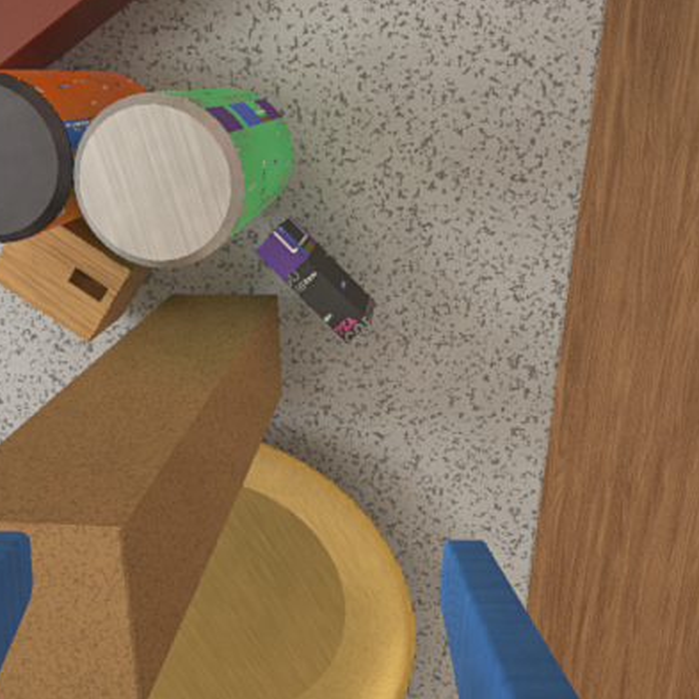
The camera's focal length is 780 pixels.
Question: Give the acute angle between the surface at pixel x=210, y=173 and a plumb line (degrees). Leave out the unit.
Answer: 90

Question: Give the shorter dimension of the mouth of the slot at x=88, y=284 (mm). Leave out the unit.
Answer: 9

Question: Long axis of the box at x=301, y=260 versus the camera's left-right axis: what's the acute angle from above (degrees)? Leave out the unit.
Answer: 46

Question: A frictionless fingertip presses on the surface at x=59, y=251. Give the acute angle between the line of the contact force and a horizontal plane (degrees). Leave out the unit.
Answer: 90

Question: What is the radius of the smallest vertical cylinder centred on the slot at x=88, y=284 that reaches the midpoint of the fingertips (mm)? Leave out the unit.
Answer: 134

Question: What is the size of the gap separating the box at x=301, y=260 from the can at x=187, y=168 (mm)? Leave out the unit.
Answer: 11

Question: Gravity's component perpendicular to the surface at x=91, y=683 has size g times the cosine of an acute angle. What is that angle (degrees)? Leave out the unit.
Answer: 0

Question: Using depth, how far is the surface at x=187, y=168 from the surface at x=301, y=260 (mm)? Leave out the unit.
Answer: 104

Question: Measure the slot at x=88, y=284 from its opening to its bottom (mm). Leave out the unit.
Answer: 14

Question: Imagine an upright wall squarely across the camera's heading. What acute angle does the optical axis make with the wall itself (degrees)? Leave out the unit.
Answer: 20

